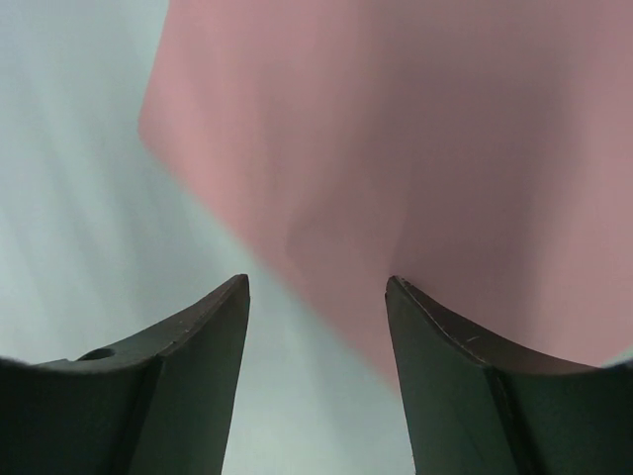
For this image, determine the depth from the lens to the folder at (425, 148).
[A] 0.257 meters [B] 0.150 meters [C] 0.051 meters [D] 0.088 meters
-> B
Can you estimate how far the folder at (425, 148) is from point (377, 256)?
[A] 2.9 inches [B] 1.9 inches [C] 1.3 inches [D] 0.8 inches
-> B
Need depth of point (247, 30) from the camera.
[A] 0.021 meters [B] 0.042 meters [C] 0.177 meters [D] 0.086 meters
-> C
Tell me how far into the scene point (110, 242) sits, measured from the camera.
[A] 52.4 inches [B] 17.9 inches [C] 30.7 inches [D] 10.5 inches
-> D
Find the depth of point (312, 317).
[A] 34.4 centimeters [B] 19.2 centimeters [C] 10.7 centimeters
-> B
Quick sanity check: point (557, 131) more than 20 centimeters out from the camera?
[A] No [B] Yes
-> A
